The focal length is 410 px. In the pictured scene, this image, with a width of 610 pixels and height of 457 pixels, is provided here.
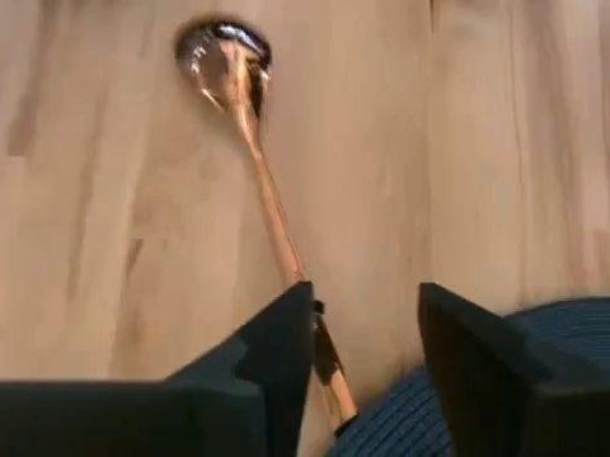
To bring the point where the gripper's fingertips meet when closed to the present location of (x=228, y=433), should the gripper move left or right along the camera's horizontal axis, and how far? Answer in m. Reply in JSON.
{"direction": "left", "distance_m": 0.026}

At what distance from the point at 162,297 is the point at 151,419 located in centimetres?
14.0

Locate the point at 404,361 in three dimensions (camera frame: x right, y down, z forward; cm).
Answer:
(4.3, 5.7, 17.4)

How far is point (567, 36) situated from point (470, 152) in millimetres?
107

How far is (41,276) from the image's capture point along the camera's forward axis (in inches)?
6.47

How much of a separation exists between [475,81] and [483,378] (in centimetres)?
18.8

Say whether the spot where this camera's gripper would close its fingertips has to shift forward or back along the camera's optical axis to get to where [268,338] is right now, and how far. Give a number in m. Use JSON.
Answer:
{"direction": "back", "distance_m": 0.036}

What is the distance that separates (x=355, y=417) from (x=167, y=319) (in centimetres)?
8.5

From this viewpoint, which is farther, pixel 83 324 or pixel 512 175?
pixel 512 175

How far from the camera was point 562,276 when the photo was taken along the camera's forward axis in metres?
0.193

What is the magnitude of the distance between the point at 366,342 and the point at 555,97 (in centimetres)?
17.2

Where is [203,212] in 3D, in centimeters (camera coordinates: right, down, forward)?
(-4.2, -0.7, 17.8)

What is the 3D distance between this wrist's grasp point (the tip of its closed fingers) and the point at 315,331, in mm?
69

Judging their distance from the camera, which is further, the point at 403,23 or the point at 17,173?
the point at 403,23

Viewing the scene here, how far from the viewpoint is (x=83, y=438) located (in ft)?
0.118

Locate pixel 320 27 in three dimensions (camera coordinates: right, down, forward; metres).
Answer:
(0.008, -0.102, 0.209)

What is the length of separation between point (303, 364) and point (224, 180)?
0.115 metres

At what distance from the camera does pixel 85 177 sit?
6.91 inches

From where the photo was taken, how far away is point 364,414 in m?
0.165

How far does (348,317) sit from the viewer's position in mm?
175

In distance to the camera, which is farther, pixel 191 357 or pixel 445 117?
pixel 445 117

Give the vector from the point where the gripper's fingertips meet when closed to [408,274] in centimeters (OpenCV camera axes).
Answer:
(2.9, 0.1, 7.5)

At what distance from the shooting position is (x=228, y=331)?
6.60 inches

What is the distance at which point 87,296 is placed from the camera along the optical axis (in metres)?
0.164

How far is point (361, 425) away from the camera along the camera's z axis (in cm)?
16.4
